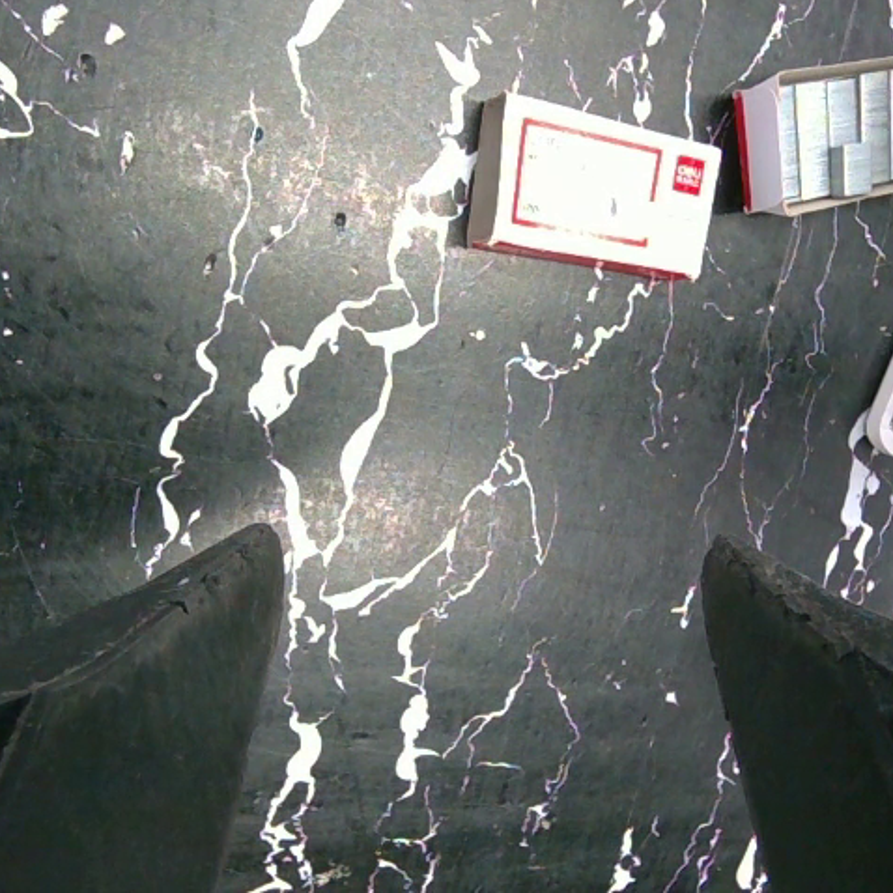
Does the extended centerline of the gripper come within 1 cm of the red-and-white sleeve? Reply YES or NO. NO
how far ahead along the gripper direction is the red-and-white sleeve About 11.1 cm
